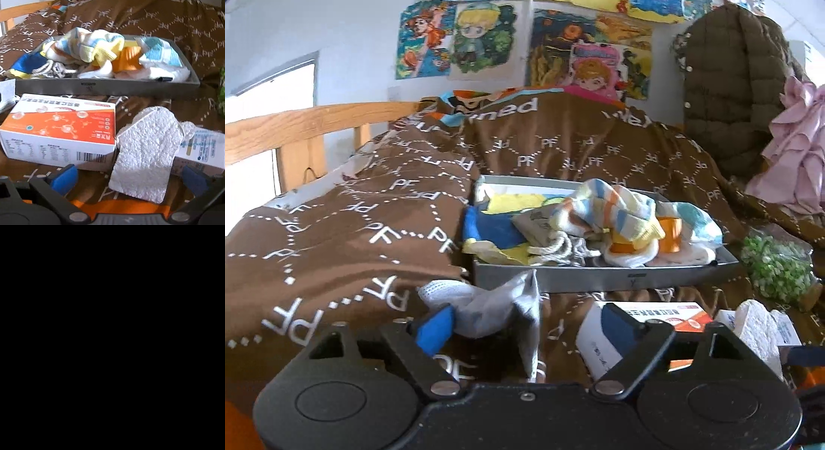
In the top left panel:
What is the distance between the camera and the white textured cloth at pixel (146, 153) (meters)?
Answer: Approx. 0.156 m
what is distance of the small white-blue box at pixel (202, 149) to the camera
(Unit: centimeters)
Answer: Approx. 16.1 cm
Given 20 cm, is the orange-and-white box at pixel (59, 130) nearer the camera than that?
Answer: Yes
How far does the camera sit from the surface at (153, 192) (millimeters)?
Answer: Approx. 137 mm
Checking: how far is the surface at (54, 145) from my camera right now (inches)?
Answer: Approx. 6.4 in
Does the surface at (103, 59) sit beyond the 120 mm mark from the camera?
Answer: Yes
